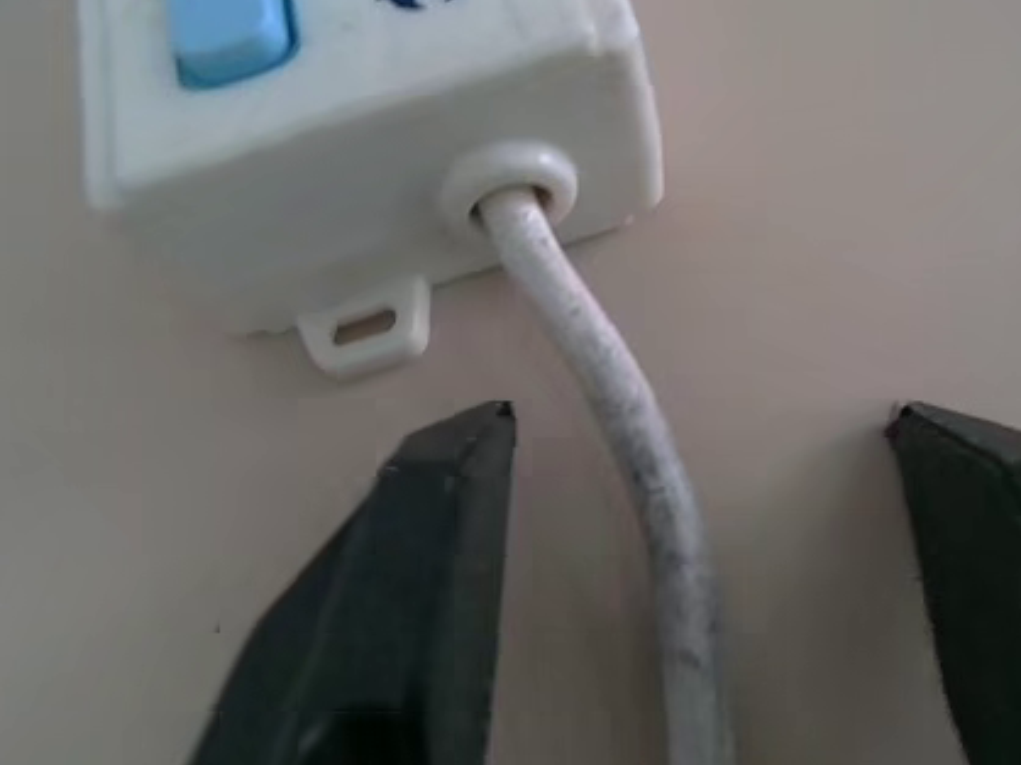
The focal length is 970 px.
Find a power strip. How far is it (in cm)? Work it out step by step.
Position in the image: (357, 23)
Endpoints: (83, 78), (642, 59)
Apparent size = sqrt((642 - 83)^2 + (78 - 59)^2) = 559 px
True size: about 5.9 cm
Depth = focal length * true size / apparent size = 970 * 5.9 / 559 = 10.2 cm
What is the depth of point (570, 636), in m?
0.100
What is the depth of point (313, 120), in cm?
9.4
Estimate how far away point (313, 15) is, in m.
0.099
